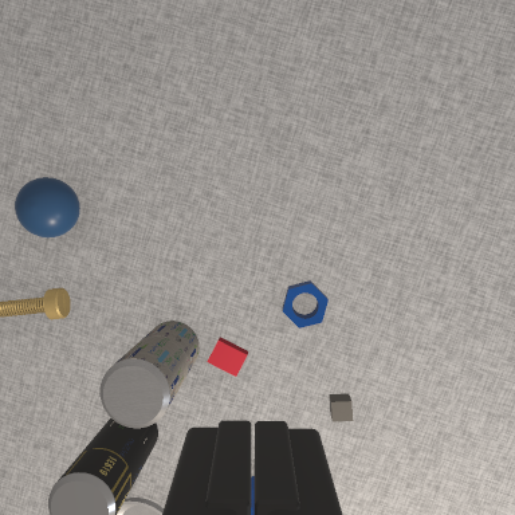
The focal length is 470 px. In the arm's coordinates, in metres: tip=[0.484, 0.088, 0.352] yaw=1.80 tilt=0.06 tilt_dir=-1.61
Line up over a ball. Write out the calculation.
Ball: pixel (47, 207)
Where the gripper would land: (274, 276)
Offset right in the picture ≈ -0.201 m
Offset up in the picture ≈ 0.066 m
Picture right, in the arm's axes = (cos(yaw), sin(yaw)) = (cos(1.80), sin(1.80)) = (-0.227, 0.974)
Picture up, in the arm's axes = (-sin(yaw), cos(yaw)) = (-0.974, -0.227)
Move = offset right · picture right + offset up · picture up = -0.201 · (-0.227, 0.974) + 0.066 · (-0.974, -0.227) = (-0.019, -0.211) m
Goal = tip + move = (0.484, 0.088) + (-0.019, -0.211) = (0.465, -0.123) m
Length of the move = √((-0.019)² + (-0.211)²) = 0.212 m
Lined up before moving (within 0.02 m)? 0.212 ≥ 0.02, so no
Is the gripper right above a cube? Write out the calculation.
Cube: pixel (341, 408)
Where the gripper would land: (274, 276)
Offset right in the picture ≈ 0.065 m
Offset up in the picture ≈ -0.124 m
Picture right, in the arm's axes = (cos(yaw), sin(yaw)) = (cos(1.80), sin(1.80)) = (-0.227, 0.974)
Picture up, in the arm's axes = (-sin(yaw), cos(yaw)) = (-0.974, -0.227)
Move = offset right · picture right + offset up · picture up = 0.065 · (-0.227, 0.974) + (-0.124) · (-0.974, -0.227) = (0.106, 0.091) m
Goal = tip + move = (0.484, 0.088) + (0.106, 0.091) = (0.590, 0.179) m
Length of the move = √(0.106² + 0.091²) = 0.140 m
Lined up (within 0.02 m)? 0.140 ≥ 0.02, so no
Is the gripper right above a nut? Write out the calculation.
Nut: pixel (310, 317)
Where the gripper would land: (274, 276)
Offset right in the picture ≈ 0.034 m
Offset up in the picture ≈ -0.037 m
Picture right, in the arm's axes = (cos(yaw), sin(yaw)) = (cos(1.80), sin(1.80)) = (-0.227, 0.974)
Picture up, in the arm's axes = (-sin(yaw), cos(yaw)) = (-0.974, -0.227)
Move = offset right · picture right + offset up · picture up = 0.034 · (-0.227, 0.974) + (-0.037) · (-0.974, -0.227) = (0.028, 0.042) m
Goal = tip + move = (0.484, 0.088) + (0.028, 0.042) = (0.512, 0.130) m
Length of the move = √(0.028² + 0.042²) = 0.050 m
Lined up (within 0.02 m)? 0.050 ≥ 0.02, so no
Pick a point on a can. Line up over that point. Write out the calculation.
Can: pixel (149, 374)
Where the gripper would land: (274, 276)
Offset right in the picture ≈ -0.089 m
Offset up in the picture ≈ -0.055 m
Picture right, in the arm's axes = (cos(yaw), sin(yaw)) = (cos(1.80), sin(1.80)) = (-0.227, 0.974)
Picture up, in the arm's axes = (-sin(yaw), cos(yaw)) = (-0.974, -0.227)
Move = offset right · picture right + offset up · picture up = -0.089 · (-0.227, 0.974) + (-0.055) · (-0.974, -0.227) = (0.074, -0.074) m
Goal = tip + move = (0.484, 0.088) + (0.074, -0.074) = (0.558, 0.014) m
Length of the move = √(0.074² + (-0.074)²) = 0.105 m
Lined up before moving (within 0.02 m)? 0.105 ≥ 0.02, so no
